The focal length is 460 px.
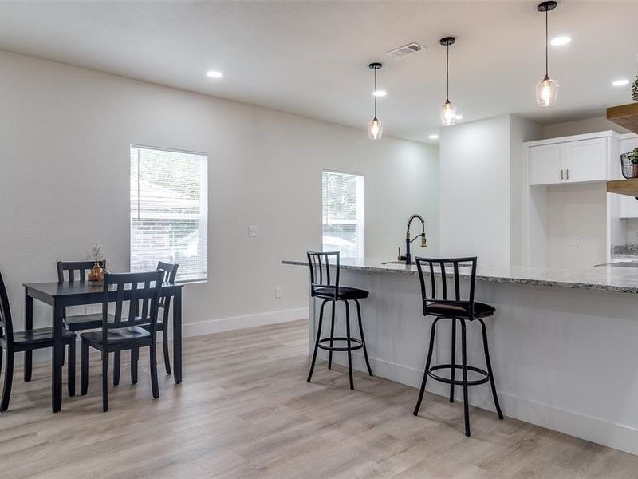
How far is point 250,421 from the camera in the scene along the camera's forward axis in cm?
282

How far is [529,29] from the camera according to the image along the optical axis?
139 inches

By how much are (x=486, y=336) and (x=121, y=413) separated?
7.95ft

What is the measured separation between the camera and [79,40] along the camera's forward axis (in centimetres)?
372

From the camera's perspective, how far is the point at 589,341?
100 inches

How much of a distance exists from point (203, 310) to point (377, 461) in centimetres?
333

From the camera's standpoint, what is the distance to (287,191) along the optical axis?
6056 mm

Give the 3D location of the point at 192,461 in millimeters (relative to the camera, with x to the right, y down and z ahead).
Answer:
(-648, 1138, 2326)

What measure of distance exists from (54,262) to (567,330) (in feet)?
13.8

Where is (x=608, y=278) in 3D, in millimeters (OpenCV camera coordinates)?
(1610, 216, 2574)

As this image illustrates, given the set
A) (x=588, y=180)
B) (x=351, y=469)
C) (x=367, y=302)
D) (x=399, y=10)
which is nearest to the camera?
(x=351, y=469)

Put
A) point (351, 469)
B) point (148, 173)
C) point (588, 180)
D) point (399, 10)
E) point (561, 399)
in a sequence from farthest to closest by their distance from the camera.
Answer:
point (588, 180) > point (148, 173) > point (399, 10) > point (561, 399) > point (351, 469)

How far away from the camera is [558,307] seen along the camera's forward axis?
8.78 feet

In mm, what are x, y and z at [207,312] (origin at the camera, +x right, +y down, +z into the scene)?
(-1293, 847, 5274)

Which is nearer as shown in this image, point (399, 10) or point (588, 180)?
point (399, 10)

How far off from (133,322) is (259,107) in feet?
11.5

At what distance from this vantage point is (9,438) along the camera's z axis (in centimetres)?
257

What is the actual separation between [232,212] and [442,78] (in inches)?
109

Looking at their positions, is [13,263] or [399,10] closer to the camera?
[399,10]

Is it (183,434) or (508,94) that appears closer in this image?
(183,434)

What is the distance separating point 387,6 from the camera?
3144 mm

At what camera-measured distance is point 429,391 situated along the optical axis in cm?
336

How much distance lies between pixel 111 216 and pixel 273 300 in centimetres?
226
